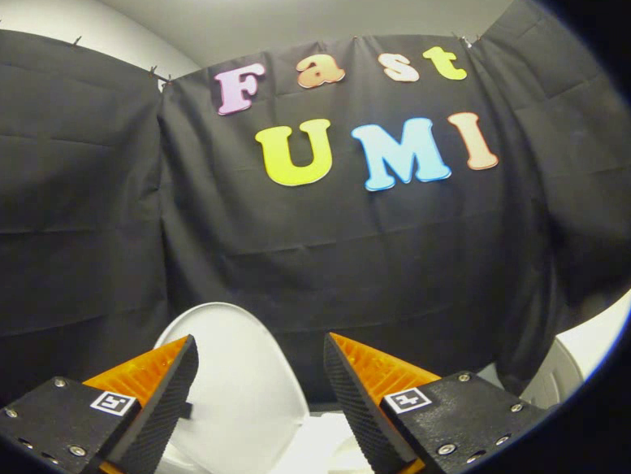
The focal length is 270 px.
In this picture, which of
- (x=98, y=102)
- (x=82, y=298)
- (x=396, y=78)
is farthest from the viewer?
(x=396, y=78)

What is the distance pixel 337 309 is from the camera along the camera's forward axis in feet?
3.365

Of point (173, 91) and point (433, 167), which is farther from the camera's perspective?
point (173, 91)

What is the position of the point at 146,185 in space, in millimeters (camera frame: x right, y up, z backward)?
(-763, 269, -1020)

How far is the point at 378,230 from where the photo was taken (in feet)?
3.352

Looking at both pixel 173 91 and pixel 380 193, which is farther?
pixel 173 91

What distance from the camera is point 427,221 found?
1001 mm

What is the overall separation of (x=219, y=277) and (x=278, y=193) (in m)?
0.490

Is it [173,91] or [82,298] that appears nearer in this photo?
[82,298]

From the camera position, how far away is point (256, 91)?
118.1cm

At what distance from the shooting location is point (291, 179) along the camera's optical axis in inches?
42.83

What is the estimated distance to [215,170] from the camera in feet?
3.688

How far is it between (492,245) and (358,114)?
88.6 centimetres

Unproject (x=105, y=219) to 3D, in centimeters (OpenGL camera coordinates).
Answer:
(-79.3, 7.2, -78.3)

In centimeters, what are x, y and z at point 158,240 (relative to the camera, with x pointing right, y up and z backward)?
(-68.3, -2.2, -102.6)

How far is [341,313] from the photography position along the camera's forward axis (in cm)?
102.2

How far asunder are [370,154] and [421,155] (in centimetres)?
22.2

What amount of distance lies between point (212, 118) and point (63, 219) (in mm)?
920

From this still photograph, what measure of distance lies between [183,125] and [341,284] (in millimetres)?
1182

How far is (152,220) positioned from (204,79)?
1.035 meters

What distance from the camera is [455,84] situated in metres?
1.019

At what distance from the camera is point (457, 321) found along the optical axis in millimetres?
975

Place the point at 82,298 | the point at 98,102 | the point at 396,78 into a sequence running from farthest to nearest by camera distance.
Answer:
the point at 396,78 → the point at 98,102 → the point at 82,298
